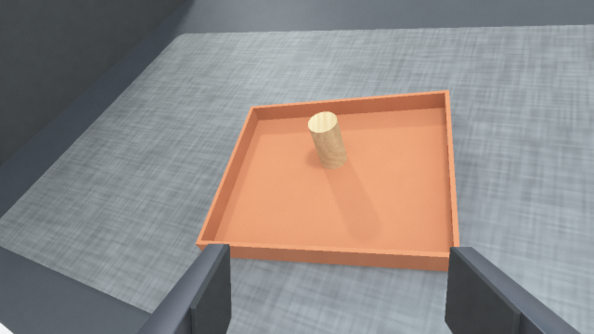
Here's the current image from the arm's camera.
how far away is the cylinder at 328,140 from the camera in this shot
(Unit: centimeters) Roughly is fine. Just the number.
36
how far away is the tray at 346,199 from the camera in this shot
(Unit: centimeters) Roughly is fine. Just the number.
36
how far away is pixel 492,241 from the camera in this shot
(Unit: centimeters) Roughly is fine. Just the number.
30
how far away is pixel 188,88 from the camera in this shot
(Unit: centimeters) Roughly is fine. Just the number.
57
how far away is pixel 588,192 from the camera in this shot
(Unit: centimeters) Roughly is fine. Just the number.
30
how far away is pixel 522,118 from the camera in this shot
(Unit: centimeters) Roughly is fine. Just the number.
37
